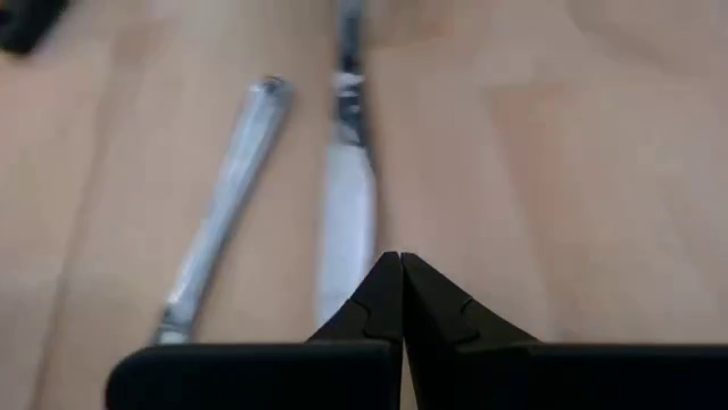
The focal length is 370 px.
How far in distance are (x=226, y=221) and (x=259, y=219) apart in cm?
1.3

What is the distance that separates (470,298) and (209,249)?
98mm

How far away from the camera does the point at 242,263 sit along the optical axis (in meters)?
0.13

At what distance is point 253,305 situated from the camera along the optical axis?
0.12m

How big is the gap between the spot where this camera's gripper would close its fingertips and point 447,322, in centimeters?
4.5

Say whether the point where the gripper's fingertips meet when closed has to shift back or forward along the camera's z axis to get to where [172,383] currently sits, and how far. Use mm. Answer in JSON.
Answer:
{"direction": "back", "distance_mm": 74}

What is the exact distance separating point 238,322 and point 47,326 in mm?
73

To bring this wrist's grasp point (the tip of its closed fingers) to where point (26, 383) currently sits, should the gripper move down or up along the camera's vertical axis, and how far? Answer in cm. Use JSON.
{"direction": "down", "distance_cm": 4.1}

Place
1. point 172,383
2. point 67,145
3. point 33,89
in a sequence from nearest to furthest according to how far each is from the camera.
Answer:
point 172,383, point 67,145, point 33,89

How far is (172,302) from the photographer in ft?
0.42

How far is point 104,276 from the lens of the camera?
0.449ft

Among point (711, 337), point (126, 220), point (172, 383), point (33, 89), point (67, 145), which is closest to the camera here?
point (172, 383)

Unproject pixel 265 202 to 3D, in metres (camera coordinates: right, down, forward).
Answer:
(-0.038, -0.003, 0.139)

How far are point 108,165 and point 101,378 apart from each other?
0.09 metres

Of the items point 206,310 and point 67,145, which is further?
point 67,145

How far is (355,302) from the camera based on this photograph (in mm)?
74

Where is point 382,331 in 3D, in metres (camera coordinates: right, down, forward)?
(0.003, 0.021, 0.062)

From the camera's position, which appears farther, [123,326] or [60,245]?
[60,245]

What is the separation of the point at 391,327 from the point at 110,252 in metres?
0.13

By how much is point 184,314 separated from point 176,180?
0.06 meters

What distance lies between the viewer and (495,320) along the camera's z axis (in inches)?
2.59

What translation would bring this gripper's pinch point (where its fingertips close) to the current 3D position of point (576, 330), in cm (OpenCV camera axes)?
(5.0, 1.6, -0.4)

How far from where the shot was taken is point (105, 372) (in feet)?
0.40

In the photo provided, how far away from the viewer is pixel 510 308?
4.31 inches

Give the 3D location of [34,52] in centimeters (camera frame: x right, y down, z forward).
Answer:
(-18.6, -8.8, 20.5)

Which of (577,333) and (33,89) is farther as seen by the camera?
(33,89)

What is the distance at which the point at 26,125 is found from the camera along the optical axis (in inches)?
7.17
